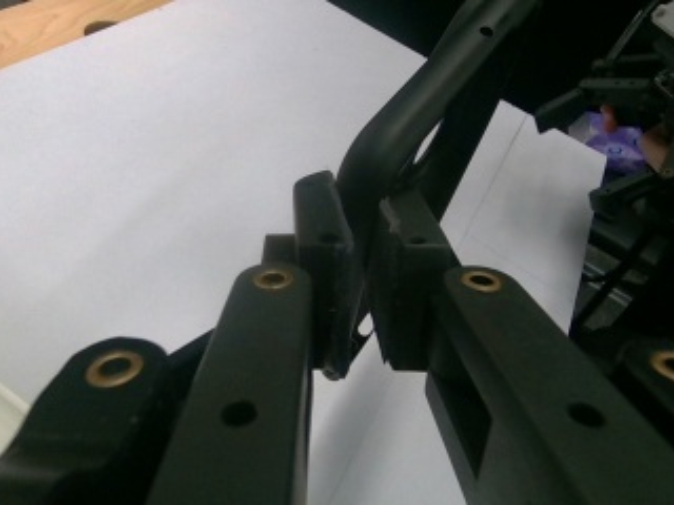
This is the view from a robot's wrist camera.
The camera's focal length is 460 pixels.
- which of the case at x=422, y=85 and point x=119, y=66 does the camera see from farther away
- That's point x=119, y=66.
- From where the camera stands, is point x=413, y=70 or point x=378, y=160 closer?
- Point x=378, y=160 is closer to the camera.
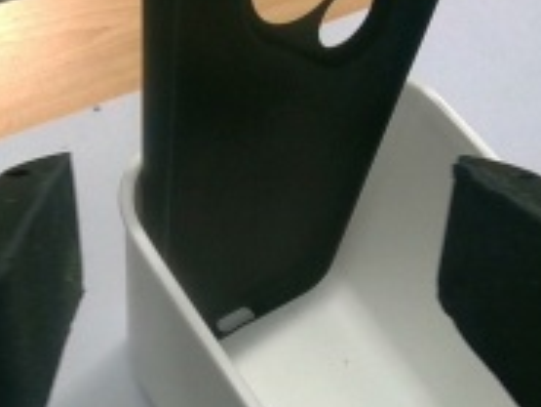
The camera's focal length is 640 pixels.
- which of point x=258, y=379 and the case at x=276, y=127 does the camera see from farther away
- That's point x=258, y=379.
